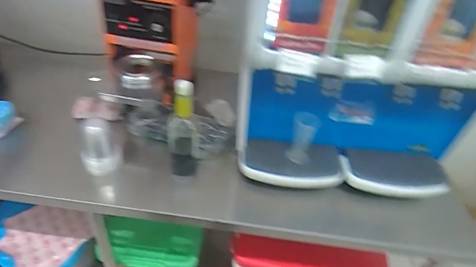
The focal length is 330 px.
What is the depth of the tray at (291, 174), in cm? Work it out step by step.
Edges: (237, 161), (341, 169)
True size ≈ 27.3 cm
Size in pixels = √((341 - 237)² + (169 - 161)²) = 104 px
Depth = focal length × true size / size in pixels = 330 × 27.3 / 104 = 86.6 cm
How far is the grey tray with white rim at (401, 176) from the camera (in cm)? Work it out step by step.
Edges: (343, 171), (447, 177)
True size ≈ 26.9 cm
Size in pixels = √((447 - 343)² + (177 - 171)²) = 104 px
Depth = focal length × true size / size in pixels = 330 × 26.9 / 104 = 85.4 cm
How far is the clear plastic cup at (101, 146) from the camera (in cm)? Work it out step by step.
Edges: (100, 118), (100, 175)
True size ≈ 14.7 cm
Size in pixels = 175 - 118 = 57 px
Depth = focal length × true size / size in pixels = 330 × 14.7 / 57 = 85.1 cm
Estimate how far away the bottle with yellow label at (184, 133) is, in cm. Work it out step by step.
Edges: (182, 79), (182, 176)
True size ≈ 24.2 cm
Size in pixels = 176 - 79 = 97 px
Depth = focal length × true size / size in pixels = 330 × 24.2 / 97 = 82.3 cm
